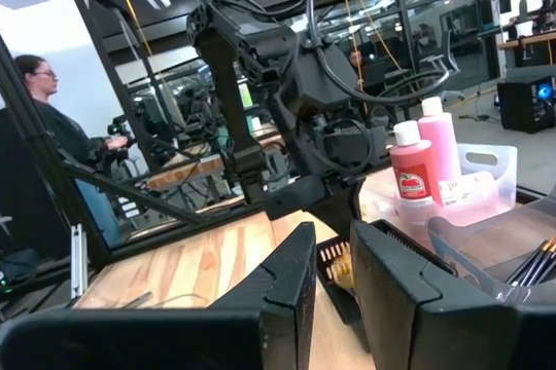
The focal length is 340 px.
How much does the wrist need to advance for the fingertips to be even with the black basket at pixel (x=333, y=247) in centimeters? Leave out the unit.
27.2
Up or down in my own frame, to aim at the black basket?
down
